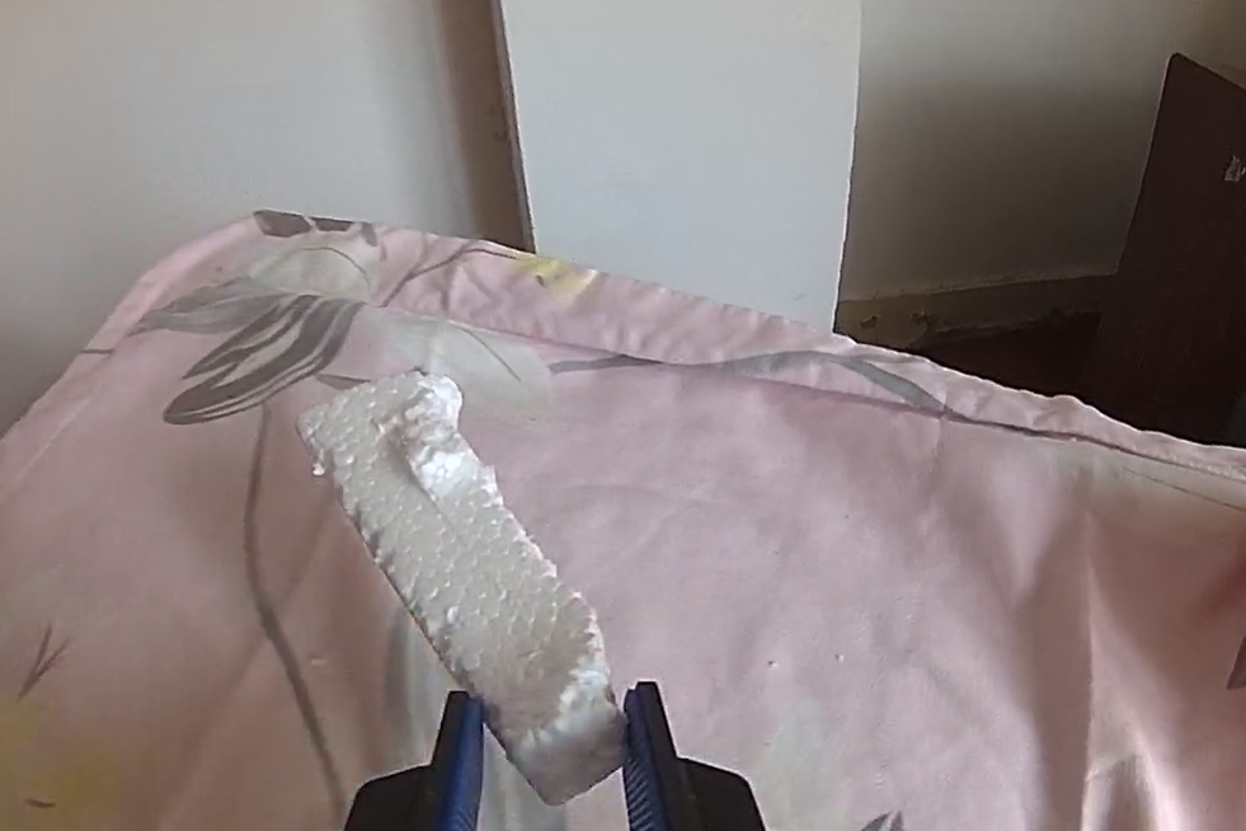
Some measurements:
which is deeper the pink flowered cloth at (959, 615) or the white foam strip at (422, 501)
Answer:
The pink flowered cloth
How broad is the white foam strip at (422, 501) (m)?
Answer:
0.025m
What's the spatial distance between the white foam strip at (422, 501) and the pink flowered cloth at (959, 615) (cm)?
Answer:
13.0cm
